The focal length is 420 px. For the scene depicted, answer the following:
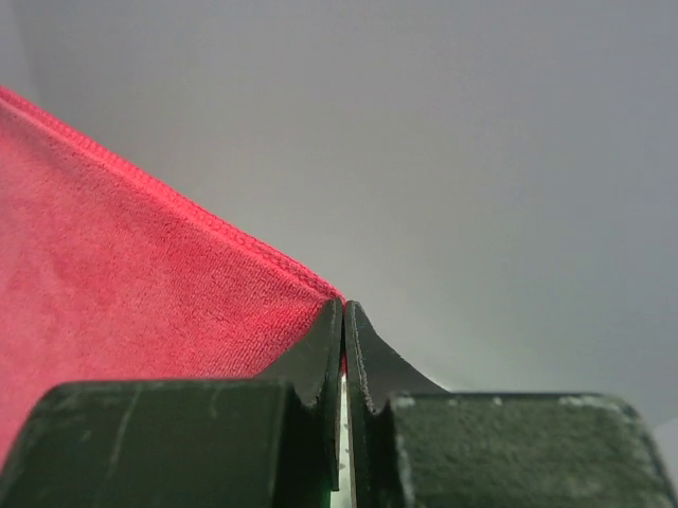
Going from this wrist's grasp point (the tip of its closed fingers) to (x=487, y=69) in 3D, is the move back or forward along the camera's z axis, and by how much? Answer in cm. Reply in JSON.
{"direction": "forward", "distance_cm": 30.0}

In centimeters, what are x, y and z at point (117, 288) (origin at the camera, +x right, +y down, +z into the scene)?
(-9.1, 1.1, 16.3)

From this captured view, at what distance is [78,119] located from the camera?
760 millimetres

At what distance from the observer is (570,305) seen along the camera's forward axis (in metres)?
0.575

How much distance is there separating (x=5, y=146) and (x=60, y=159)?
31 mm

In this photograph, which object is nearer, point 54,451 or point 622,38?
point 54,451

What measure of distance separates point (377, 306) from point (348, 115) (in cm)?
33.2

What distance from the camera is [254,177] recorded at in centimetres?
66.9

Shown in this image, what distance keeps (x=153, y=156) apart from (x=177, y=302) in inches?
26.71

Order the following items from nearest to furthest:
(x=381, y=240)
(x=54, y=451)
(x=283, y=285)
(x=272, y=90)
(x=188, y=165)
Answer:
(x=54, y=451)
(x=283, y=285)
(x=272, y=90)
(x=381, y=240)
(x=188, y=165)

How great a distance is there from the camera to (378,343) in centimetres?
10.1

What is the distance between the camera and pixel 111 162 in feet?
0.545

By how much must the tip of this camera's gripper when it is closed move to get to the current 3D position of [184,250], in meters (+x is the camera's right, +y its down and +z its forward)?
(-0.059, -0.022, 0.004)

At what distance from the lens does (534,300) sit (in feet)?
1.945

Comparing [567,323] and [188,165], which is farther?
[188,165]

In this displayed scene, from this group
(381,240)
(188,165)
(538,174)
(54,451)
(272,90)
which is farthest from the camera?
(188,165)

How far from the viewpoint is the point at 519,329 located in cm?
63.6

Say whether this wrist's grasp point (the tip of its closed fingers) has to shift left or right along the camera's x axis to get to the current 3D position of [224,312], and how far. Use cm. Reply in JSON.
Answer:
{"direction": "left", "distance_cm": 4.4}

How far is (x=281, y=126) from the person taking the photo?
59.2cm

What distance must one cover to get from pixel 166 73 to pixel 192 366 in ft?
1.969

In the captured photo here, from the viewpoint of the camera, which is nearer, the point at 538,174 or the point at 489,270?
the point at 538,174

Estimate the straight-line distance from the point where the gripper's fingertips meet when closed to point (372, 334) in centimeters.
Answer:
4.2

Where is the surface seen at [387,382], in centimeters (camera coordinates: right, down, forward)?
(0.7, 2.3, 7.7)

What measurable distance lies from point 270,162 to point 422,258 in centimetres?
27.4

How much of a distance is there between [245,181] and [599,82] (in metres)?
0.503

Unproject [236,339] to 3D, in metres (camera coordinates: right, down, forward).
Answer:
(-0.040, 0.028, 0.150)

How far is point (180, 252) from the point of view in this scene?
154mm
